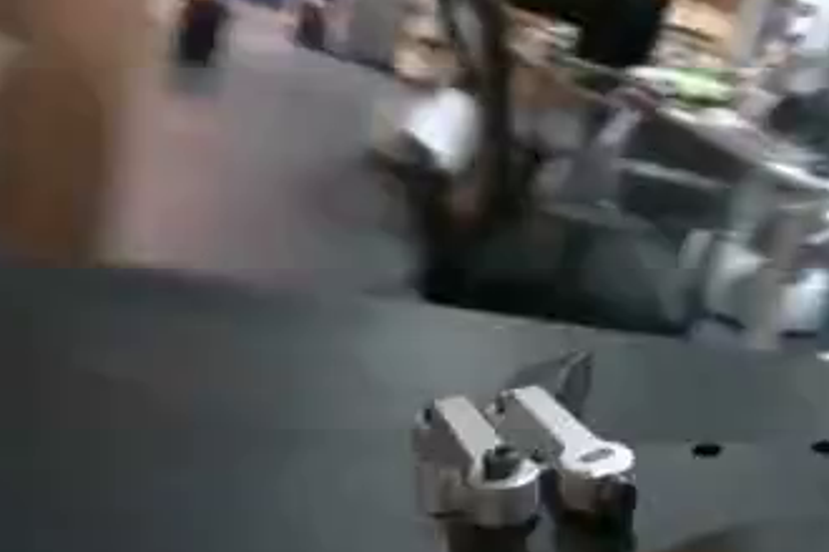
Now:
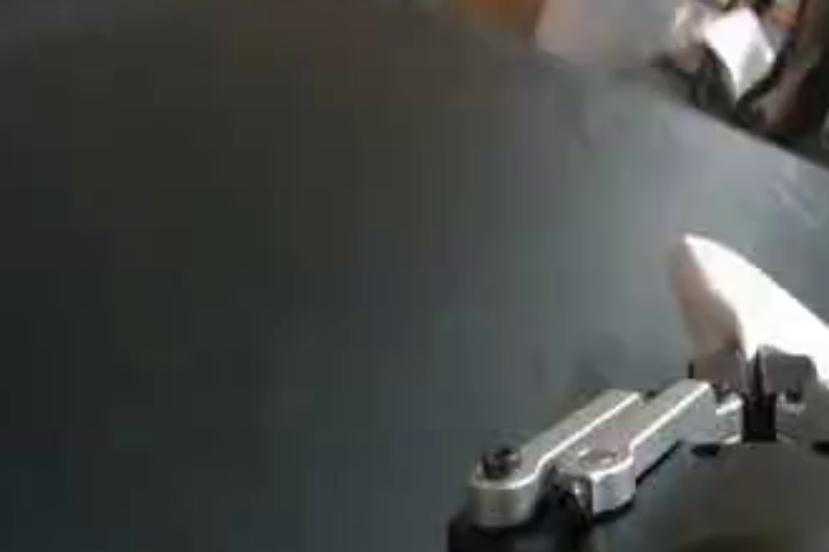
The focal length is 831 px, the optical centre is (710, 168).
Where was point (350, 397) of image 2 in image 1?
out of view
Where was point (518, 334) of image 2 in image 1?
out of view
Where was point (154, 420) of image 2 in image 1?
out of view
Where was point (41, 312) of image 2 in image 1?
out of view
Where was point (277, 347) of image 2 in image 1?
out of view
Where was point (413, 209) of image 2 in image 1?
out of view
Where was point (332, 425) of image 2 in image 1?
out of view
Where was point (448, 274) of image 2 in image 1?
out of view
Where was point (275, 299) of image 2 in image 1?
out of view
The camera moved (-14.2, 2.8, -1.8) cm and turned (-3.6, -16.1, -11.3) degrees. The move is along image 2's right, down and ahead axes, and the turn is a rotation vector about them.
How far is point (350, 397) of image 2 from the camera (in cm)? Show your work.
Same point in image 1: out of view, so can't triangulate
Depth ≈ 23.8 cm
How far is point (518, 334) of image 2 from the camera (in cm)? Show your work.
Same point in image 1: out of view, so can't triangulate
Depth ≈ 29.7 cm
